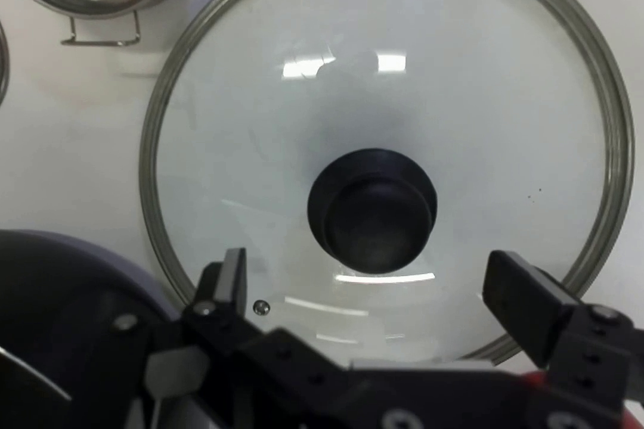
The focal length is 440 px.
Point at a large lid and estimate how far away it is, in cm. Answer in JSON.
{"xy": [389, 137], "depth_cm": 23.9}
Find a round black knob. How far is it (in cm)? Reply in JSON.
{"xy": [372, 198], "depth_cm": 19.3}
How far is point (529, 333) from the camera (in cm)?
13.5
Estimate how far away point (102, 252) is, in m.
0.28
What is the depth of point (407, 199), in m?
0.19
